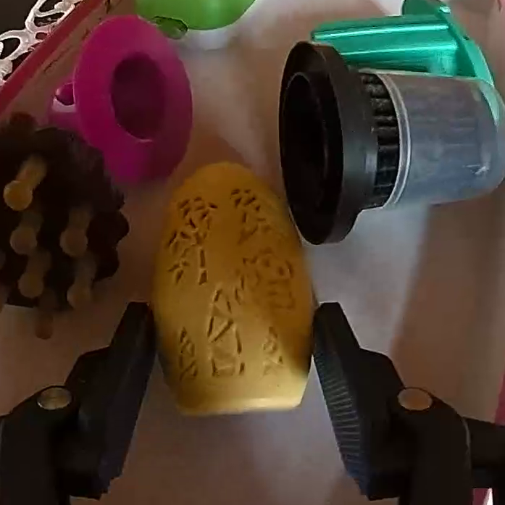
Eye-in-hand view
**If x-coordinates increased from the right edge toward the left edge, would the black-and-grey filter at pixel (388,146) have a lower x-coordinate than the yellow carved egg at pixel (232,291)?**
yes

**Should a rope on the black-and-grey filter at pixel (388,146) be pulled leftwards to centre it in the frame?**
yes

